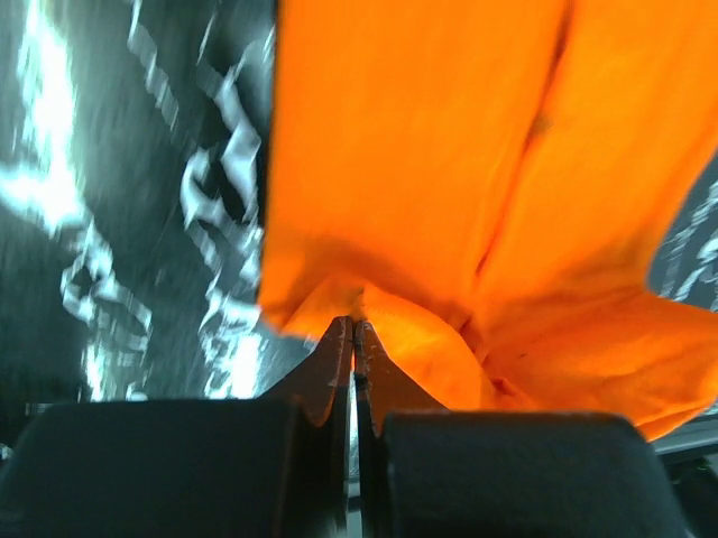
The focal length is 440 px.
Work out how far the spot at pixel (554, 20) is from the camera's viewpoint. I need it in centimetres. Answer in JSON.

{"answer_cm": 15.3}

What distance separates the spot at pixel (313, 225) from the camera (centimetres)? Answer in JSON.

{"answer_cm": 16.9}

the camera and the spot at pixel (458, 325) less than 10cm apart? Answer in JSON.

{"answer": false}

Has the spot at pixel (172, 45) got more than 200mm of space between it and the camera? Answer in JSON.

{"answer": false}

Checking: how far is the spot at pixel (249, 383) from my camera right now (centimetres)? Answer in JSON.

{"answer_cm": 20.6}

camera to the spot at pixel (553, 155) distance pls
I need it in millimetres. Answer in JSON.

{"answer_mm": 184}

